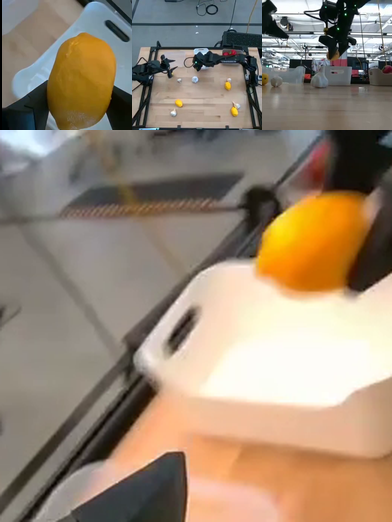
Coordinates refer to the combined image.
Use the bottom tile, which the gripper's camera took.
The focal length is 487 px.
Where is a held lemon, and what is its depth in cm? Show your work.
Position in the image: (313, 240)
Edges: (262, 242), (363, 242)
Span in pixels = 363 - 262 = 101 px
True span: about 5.7 cm
Depth = focal length * true span / span in pixels = 487 * 5.7 / 101 = 27.5 cm
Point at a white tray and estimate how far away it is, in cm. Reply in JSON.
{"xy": [286, 380], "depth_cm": 41.9}
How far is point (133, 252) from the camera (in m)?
2.813
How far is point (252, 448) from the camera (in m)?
0.376
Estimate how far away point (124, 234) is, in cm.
304.3
